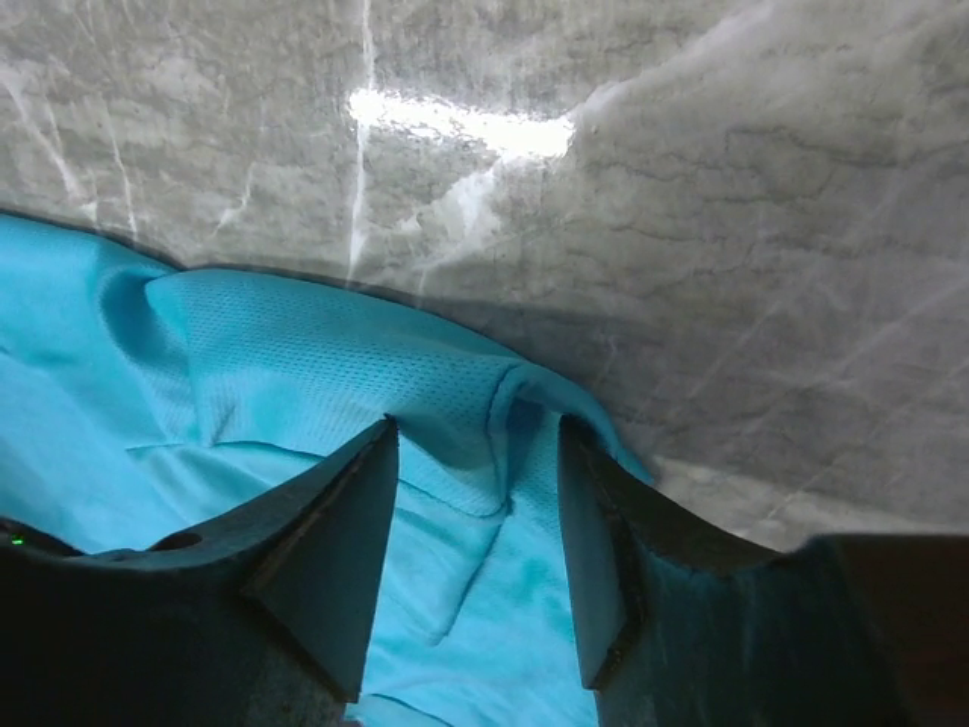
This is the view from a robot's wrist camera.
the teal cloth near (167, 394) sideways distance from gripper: left by 10.7 cm
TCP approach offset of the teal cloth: 3.8 cm
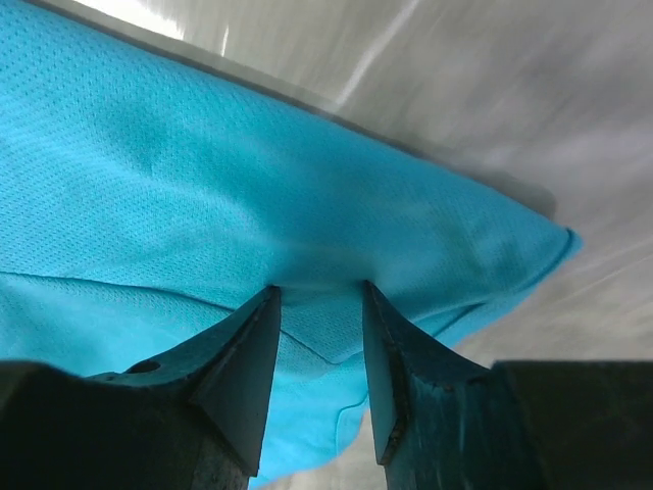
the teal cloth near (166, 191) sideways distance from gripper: left by 4.4 cm
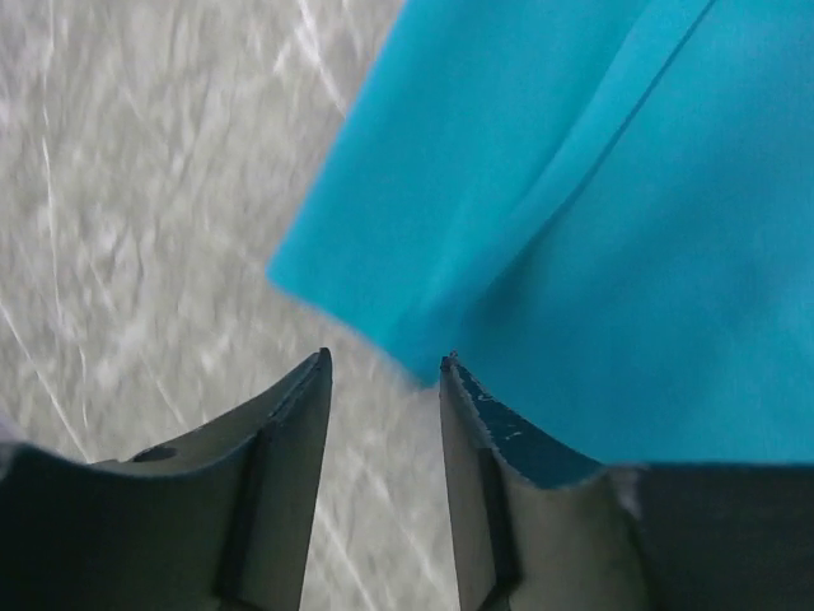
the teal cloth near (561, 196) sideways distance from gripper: right by 5.9 cm
